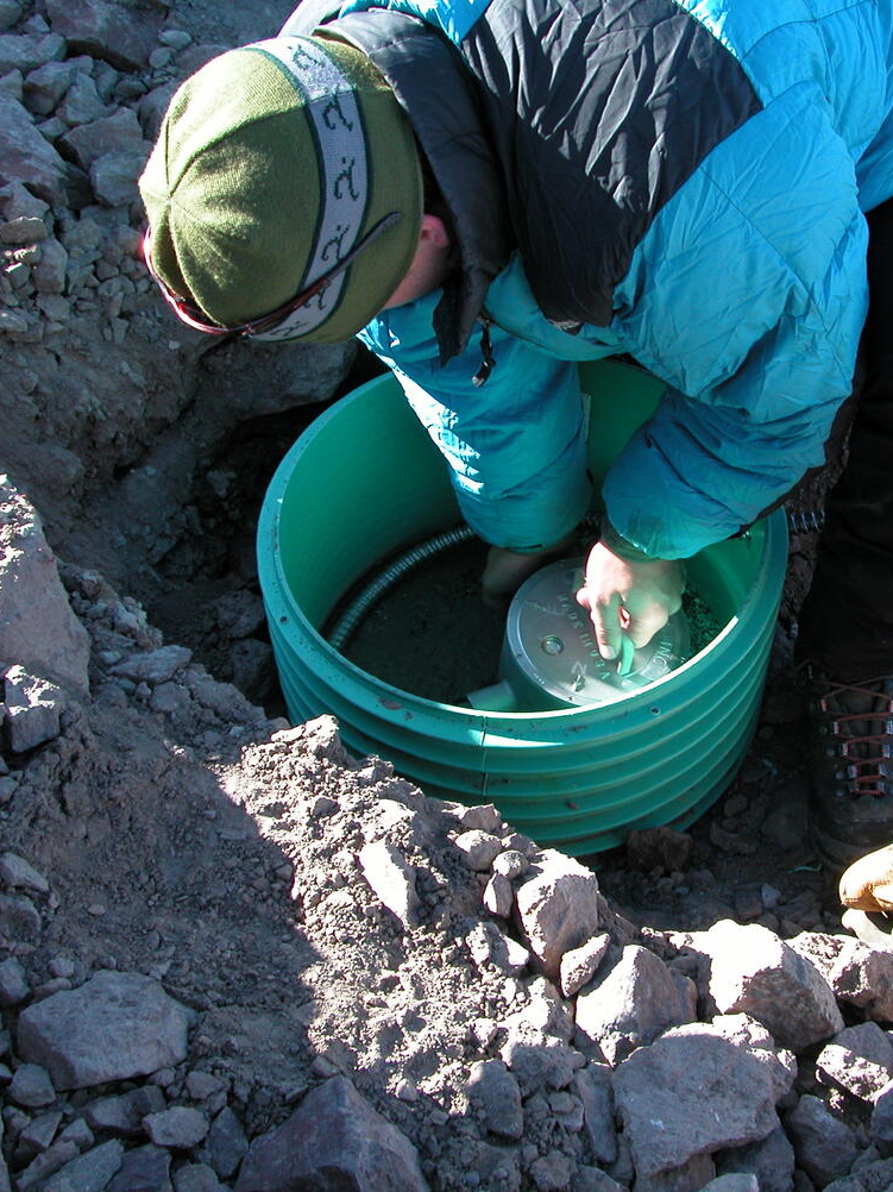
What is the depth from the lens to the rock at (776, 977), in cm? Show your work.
Edges: (692, 945), (843, 1023)
Real size parallel to the image plane ~ 15.6 cm
Size in the image = sqrt((843 - 692)**2 + (1023 - 945)**2) = 170 px
Focal length ~ 1600 px
Depth = focal length * real size / size in the image = 1600 * 15.6 / 170 = 146.8 cm
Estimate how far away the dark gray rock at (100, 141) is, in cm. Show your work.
Edges: (72, 157), (141, 128)
Real size parallel to the image plane ~ 8.8 cm
Size in the image = sqrt((141 - 72)**2 + (157 - 128)**2) = 75 px
Depth = focal length * real size / size in the image = 1600 * 8.8 / 75 = 187.7 cm
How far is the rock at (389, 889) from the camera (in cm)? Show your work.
Edges: (366, 843), (418, 922)
Real size parallel to the image plane ~ 8.5 cm
Size in the image = sqrt((418 - 366)**2 + (922 - 843)**2) = 95 px
Depth = focal length * real size / size in the image = 1600 * 8.5 / 95 = 143.2 cm
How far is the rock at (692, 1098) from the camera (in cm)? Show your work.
Edges: (620, 1118), (792, 1056)
Real size parallel to the image plane ~ 15.8 cm
Size in the image = sqrt((792 - 620)**2 + (1118 - 1056)**2) = 183 px
Depth = focal length * real size / size in the image = 1600 * 15.8 / 183 = 138.1 cm
